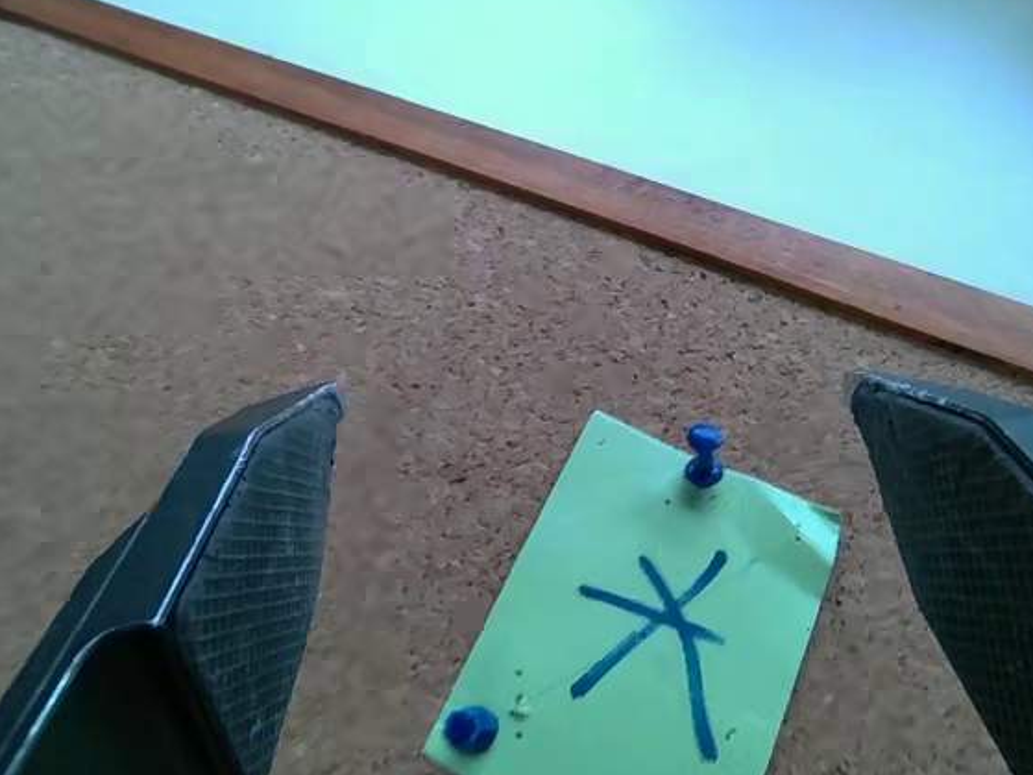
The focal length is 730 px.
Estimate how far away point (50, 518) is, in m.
0.151
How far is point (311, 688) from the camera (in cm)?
13.0
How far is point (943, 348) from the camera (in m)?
0.161
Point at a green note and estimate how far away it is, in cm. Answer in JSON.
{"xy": [655, 590], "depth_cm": 13.6}
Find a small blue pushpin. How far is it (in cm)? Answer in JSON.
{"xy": [470, 729], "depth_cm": 12.3}
